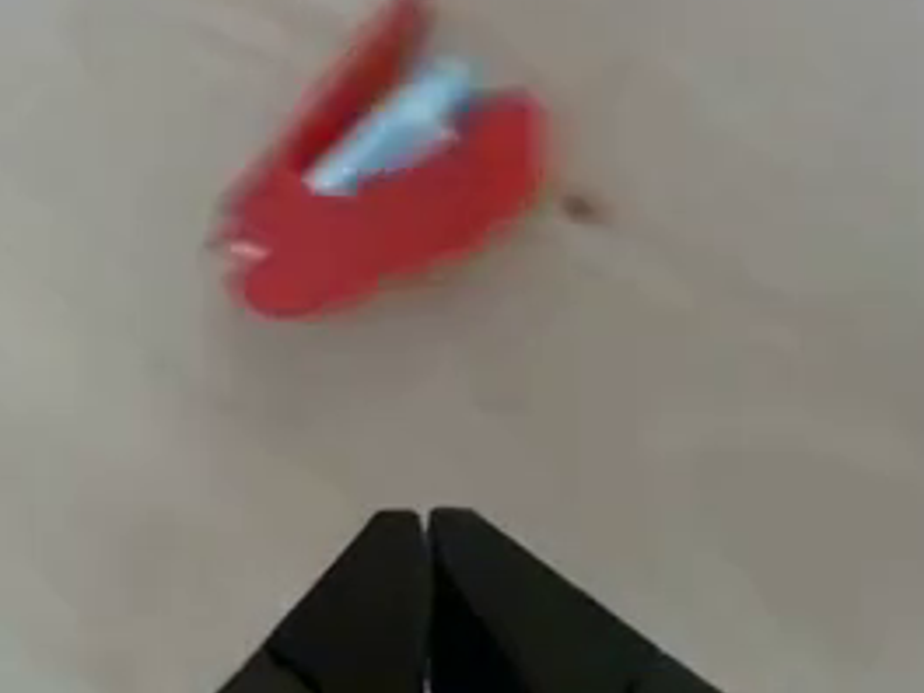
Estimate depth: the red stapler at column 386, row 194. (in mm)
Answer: 131mm
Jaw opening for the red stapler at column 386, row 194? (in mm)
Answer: 25mm
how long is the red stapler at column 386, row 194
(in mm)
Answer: 37mm
